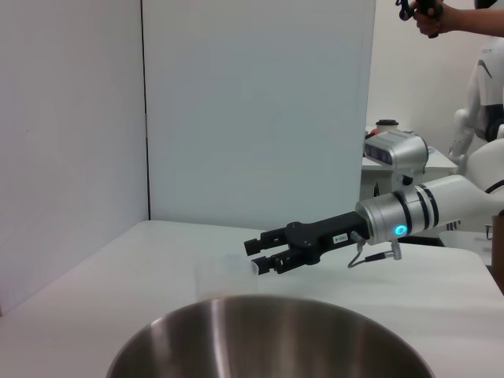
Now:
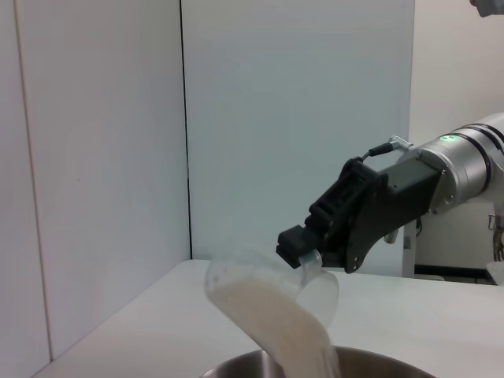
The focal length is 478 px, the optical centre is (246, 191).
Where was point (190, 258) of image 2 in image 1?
[148, 219]
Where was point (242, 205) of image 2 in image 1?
[201, 166]
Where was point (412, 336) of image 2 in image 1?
[361, 291]
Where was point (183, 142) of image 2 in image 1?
[140, 100]
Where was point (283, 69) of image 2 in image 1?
[244, 27]
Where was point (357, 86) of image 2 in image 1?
[318, 47]
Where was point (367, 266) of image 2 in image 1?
hidden
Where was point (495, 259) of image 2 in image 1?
[448, 229]
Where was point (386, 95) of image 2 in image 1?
[345, 57]
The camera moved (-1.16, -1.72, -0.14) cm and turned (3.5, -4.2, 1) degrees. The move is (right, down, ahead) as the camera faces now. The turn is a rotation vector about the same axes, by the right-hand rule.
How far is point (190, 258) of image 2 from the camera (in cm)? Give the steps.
Same point in image 1: (148, 219)
Lens distortion: small
Corrected for the turn = (148, 219) rotated by (-3.5, 4.2, -1) degrees = (184, 249)
Shift in y = 249 − 258 = -9 px, too small to triangulate
Depth ≈ 96.3 cm
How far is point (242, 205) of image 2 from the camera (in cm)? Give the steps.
Same point in image 1: (201, 166)
Lens distortion: small
Corrected for the turn = (201, 166) rotated by (-3.5, 4.2, -1) degrees = (236, 196)
Shift in y = 196 − 205 = -9 px, too small to triangulate
Depth ≈ 89.5 cm
